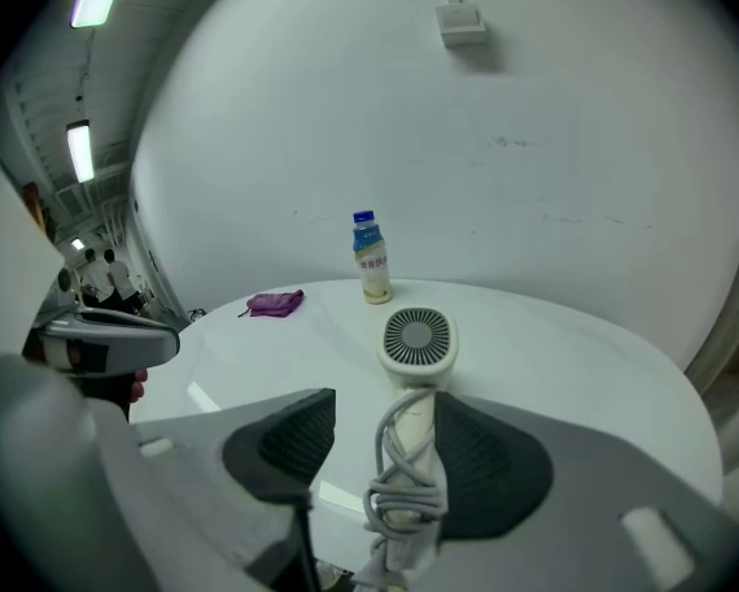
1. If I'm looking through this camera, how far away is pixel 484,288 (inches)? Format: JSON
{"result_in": 16.7}
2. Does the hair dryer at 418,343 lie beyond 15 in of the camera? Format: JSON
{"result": false}
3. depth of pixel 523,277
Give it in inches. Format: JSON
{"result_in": 15.3}
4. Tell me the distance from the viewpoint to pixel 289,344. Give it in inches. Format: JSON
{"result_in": 14.9}
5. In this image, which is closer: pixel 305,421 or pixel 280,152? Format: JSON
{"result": "pixel 305,421"}
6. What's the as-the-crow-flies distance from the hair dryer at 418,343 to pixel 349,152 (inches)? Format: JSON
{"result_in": 19.3}
